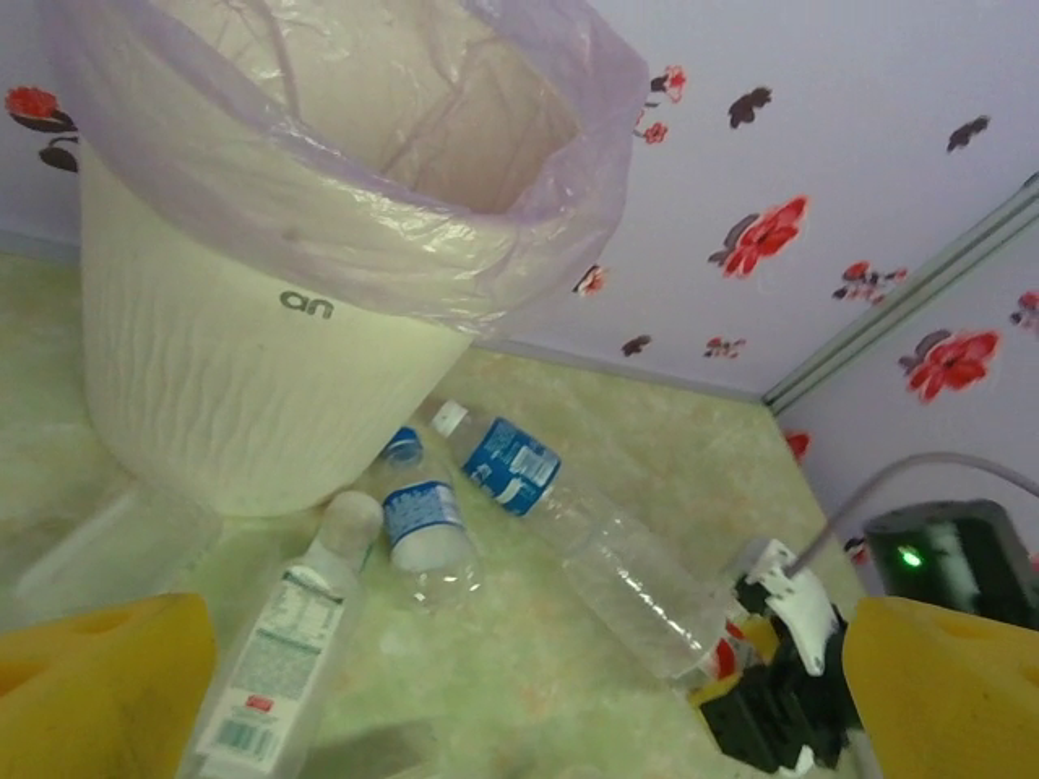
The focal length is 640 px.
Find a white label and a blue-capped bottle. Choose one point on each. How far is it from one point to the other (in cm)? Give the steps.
White label: pixel (254, 714), depth ~ 31.5 cm
Blue-capped bottle: pixel (431, 544), depth ~ 44.8 cm
Offset in the image plane ~ 8.8 cm
Depth offset = 44.8 - 31.5 = 13.3 cm
Total distance = sqrt(offset in the image plane**2 + depth offset**2) = sqrt(8.8**2 + 13.3**2) = 15.9 cm
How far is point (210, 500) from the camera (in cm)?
41.5
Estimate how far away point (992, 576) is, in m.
0.323
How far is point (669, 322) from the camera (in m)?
0.796
